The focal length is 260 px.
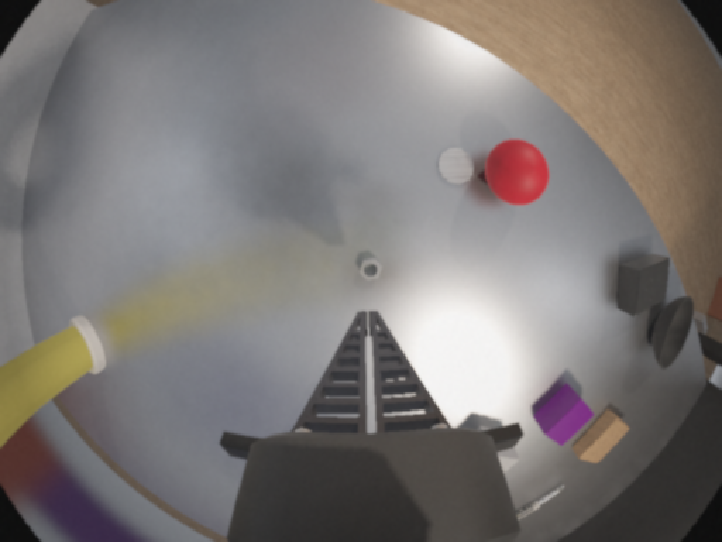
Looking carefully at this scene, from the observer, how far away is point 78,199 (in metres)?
0.182

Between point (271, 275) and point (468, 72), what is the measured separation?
21.2 cm

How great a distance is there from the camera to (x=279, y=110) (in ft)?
0.513

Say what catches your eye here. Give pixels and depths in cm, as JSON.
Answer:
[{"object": "block", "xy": [563, 415], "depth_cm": 16.6}, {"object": "coin", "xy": [456, 165], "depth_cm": 15.6}, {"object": "nut", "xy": [370, 275], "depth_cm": 17.4}, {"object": "ball", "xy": [516, 172], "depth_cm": 12.0}, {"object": "screwdriver", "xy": [535, 504], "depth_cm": 23.5}, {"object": "box", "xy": [598, 435], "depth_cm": 18.5}]

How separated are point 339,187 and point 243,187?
0.072 metres

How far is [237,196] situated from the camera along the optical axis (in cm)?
17.2

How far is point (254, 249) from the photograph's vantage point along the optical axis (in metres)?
0.179

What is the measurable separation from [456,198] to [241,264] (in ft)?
0.530

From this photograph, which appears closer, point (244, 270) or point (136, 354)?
point (244, 270)

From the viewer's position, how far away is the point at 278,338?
194 mm

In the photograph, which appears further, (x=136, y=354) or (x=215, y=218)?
(x=136, y=354)

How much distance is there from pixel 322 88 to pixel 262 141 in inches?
2.26

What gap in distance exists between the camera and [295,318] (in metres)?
0.189

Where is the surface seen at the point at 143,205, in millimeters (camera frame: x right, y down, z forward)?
(-203, -61, 178)

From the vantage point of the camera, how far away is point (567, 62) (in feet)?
1.839

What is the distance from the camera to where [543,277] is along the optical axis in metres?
0.169

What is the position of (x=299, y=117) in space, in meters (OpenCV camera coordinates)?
(-0.043, -0.107, 0.157)
